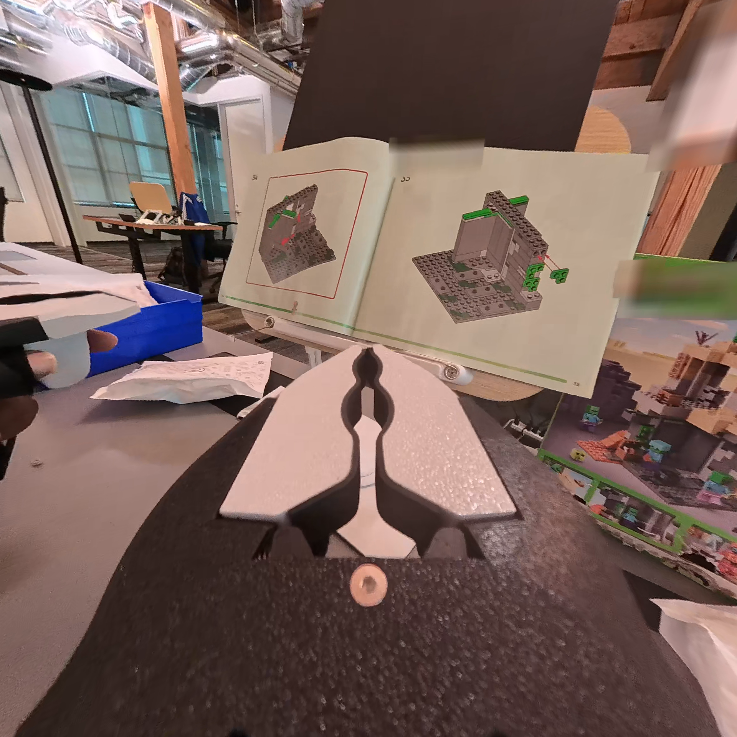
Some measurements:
Q1. What is the distance between the camera and the white bag at (187, 382)?
1) 440 mm
2) 213 mm
3) 103 mm
4) 909 mm
A1. 1)

Q2. What is the distance between the camera and the surface at (53, 511)?
1) 812 mm
2) 297 mm
3) 180 mm
4) 491 mm
A2. 2)

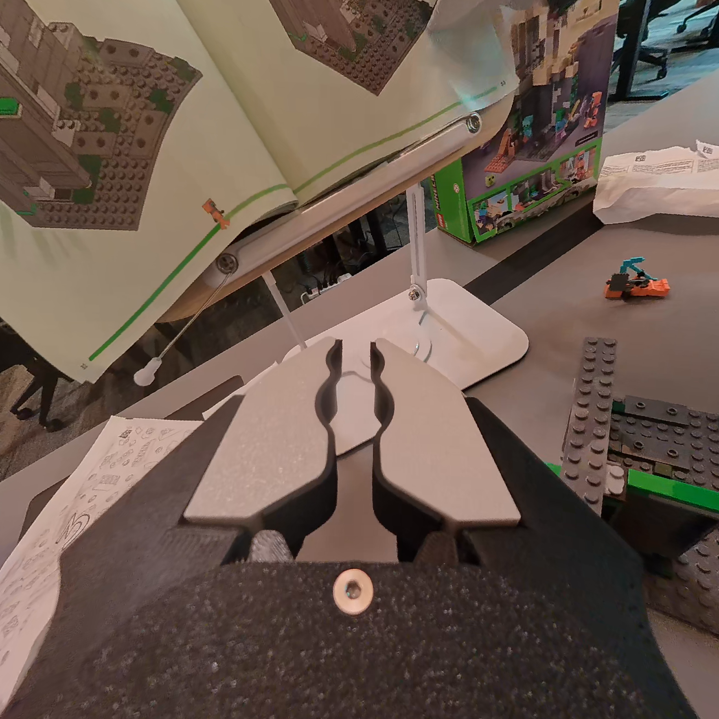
Q3. What is the distance between the camera and the surface at (486, 443)?
1) 80 mm
2) 172 mm
A3. 1)

Q4. What is the distance between the camera and the surface at (706, 14)?
1) 1781 mm
2) 3037 mm
3) 1044 mm
A4. 2)

